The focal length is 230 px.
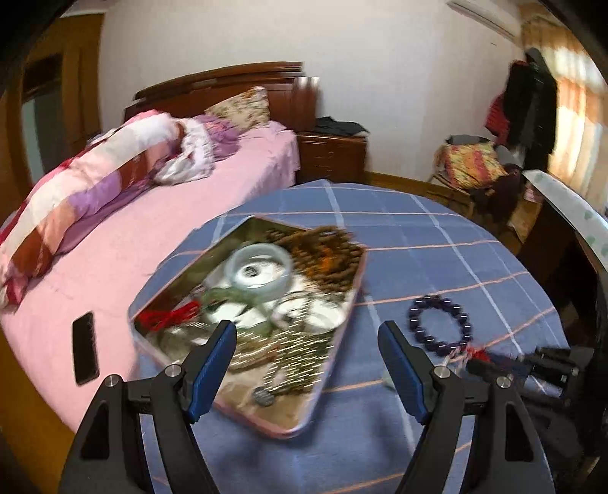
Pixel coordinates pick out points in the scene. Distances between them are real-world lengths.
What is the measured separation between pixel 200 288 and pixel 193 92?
213.5 cm

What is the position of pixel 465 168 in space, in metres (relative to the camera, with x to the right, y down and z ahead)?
(0.999, -0.593, 1.136)

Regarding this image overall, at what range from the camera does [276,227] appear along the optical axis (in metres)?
0.28

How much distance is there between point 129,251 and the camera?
1.617 feet

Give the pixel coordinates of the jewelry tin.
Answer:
(334, 353)

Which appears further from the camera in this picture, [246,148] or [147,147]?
[246,148]

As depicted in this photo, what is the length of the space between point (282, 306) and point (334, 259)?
0.238ft

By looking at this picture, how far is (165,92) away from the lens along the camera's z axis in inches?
57.55

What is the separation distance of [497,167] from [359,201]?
4.348 ft

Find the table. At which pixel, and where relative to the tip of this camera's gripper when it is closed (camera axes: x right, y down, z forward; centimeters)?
[436,243], offset (20.7, -6.6, 20.1)

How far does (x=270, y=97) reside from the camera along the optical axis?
1465 millimetres

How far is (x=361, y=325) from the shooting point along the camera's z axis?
0.22 meters

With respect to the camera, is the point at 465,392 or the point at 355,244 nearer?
the point at 465,392

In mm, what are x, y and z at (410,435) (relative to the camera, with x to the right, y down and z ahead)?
(83, 138, 136)

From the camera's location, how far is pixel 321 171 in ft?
5.56

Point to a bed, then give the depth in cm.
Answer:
[198,212], 64.7 cm

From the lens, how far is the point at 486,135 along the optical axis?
59.85 inches

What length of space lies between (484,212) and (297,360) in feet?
4.61

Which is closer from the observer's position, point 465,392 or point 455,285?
point 465,392

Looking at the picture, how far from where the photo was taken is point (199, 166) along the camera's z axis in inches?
33.32
